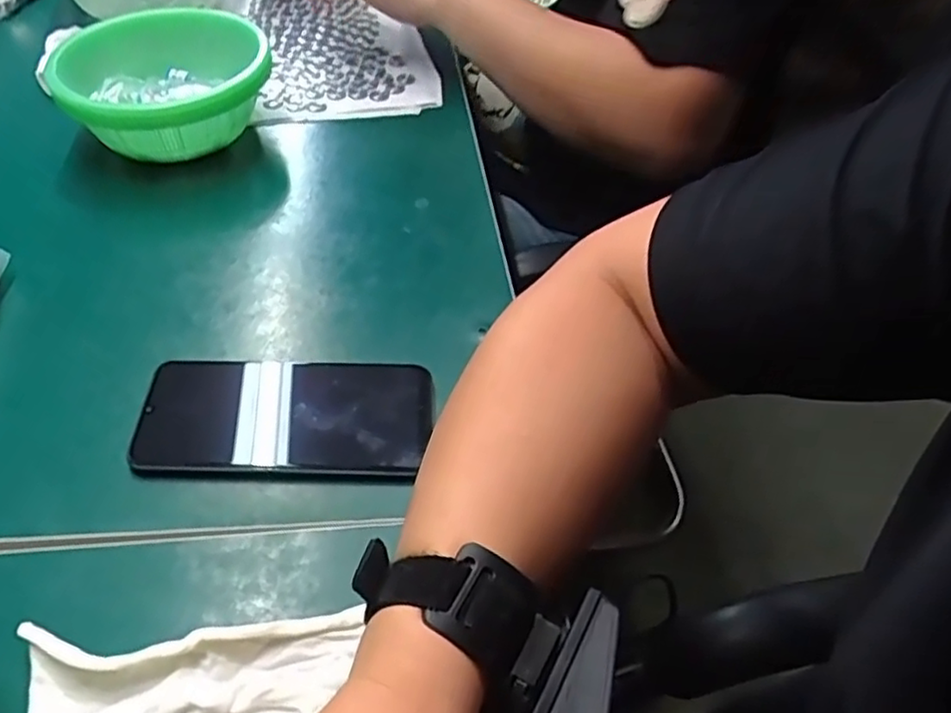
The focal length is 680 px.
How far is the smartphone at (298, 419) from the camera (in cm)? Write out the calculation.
Opposite edges: (140, 417), (433, 421)
Physical size across the line of sight ~ 15.6 cm
Apparent size = sqrt((433 - 140)**2 + (421 - 417)**2) = 293 px
Depth = focal length * physical size / apparent size = 680 * 15.6 / 293 = 36.2 cm
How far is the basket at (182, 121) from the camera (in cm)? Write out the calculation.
Opposite edges: (42, 73), (271, 73)
Physical size across the line of sight ~ 17.7 cm
Apparent size = 271 - 42 = 229 px
Depth = focal length * physical size / apparent size = 680 * 17.7 / 229 = 52.6 cm
